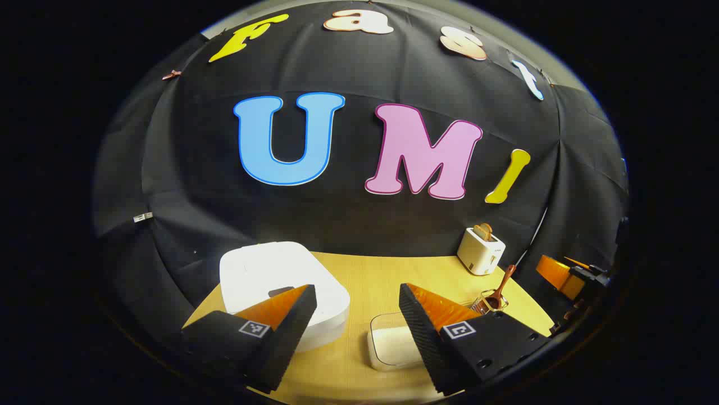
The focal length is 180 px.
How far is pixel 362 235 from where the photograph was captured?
2.140 ft

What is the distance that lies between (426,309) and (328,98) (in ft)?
1.704

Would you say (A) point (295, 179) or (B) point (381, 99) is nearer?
(B) point (381, 99)

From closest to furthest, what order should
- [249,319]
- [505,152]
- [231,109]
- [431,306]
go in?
[249,319] → [431,306] → [231,109] → [505,152]

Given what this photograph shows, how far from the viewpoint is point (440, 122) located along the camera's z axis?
0.428m

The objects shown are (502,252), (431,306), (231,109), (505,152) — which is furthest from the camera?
(502,252)

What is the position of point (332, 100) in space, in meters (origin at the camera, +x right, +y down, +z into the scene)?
(-0.070, -0.326, 0.397)

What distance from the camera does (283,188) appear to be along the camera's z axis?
0.526m

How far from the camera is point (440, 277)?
616 mm

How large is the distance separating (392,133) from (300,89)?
29.6cm

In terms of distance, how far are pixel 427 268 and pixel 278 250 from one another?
58.2cm

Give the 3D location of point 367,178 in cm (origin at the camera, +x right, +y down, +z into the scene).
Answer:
(2.6, -9.9, 52.5)

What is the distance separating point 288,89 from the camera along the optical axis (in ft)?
1.209

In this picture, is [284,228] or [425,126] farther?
[284,228]

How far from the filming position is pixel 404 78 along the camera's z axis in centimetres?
36.1

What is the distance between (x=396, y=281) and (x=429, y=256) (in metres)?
0.247

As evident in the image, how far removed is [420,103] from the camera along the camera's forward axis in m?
0.401

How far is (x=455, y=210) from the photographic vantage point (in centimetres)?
60.4

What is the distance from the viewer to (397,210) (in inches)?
23.38

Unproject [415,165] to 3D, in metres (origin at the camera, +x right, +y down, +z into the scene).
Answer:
(0.168, -0.145, 0.503)

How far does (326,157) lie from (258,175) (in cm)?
22.7

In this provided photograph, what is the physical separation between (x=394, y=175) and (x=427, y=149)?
13.6 cm

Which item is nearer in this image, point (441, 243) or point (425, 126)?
point (425, 126)
